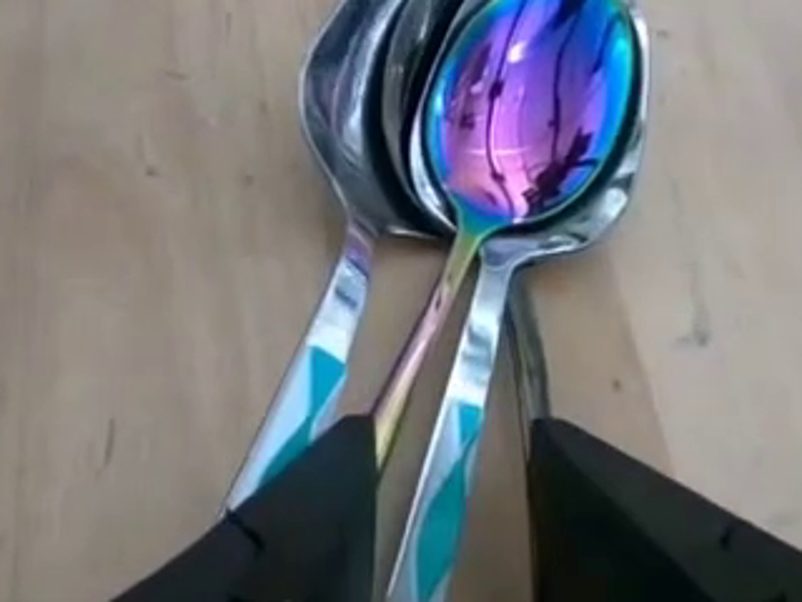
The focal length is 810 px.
> If you average the pixel positions of the silver spoon located at [362, 84] and the iridescent spoon located at [530, 66], is the result to the right or left of the silver spoon located at [362, 84]?
Right
> In a list sorted by decreasing x-coordinate, would an object exactly at the image centre come before or after the iridescent spoon located at [530, 66]?
After
